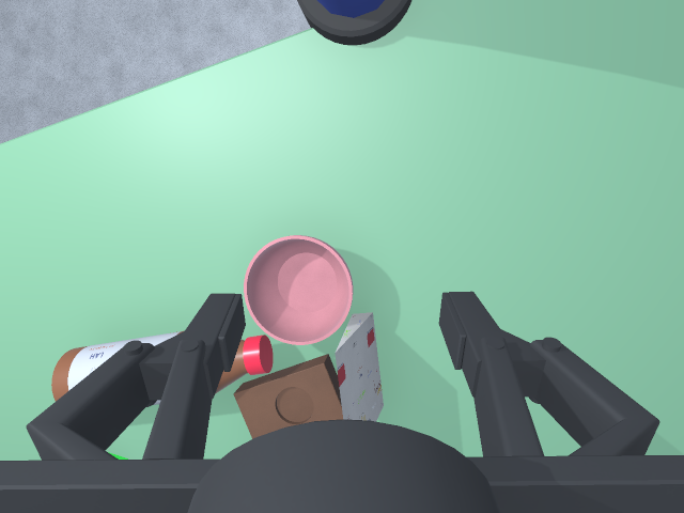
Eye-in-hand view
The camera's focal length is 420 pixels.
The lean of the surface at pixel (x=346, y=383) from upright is 10°.
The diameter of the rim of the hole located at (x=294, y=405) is 3.2 centimetres.
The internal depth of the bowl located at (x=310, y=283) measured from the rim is 3.3 centimetres.
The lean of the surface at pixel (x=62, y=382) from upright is 72°.
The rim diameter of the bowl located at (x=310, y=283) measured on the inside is 7.7 centimetres.
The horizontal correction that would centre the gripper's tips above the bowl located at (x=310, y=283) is 6.2 centimetres.
